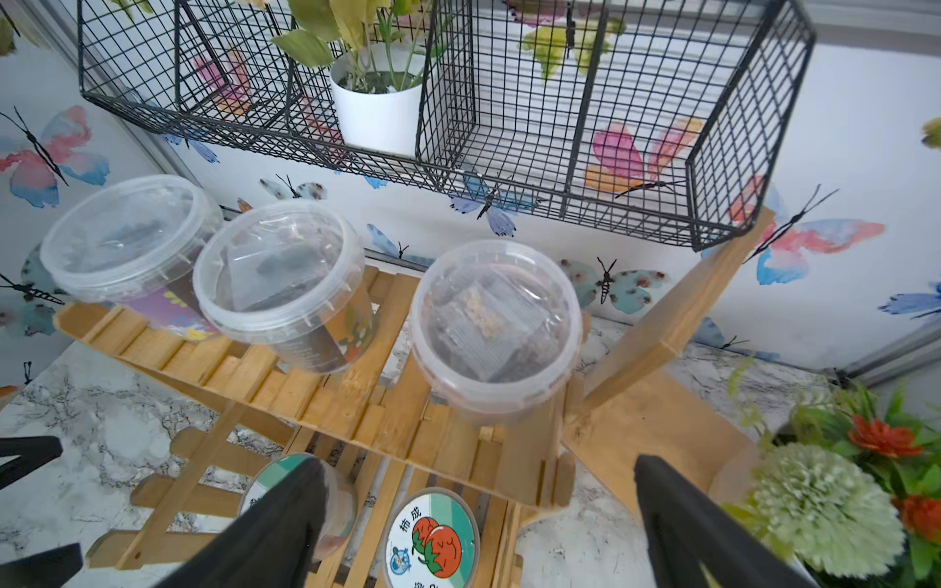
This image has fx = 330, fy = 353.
For alignment with the white pot near (x=377, y=119), how should the TCP move across and up or down in its own frame in m? 0.076 left, 0.086 up
Would the gripper still be short of the white pot near (x=377, y=119) after advancing 0.42 meters in the direction it points? Yes or no? No.
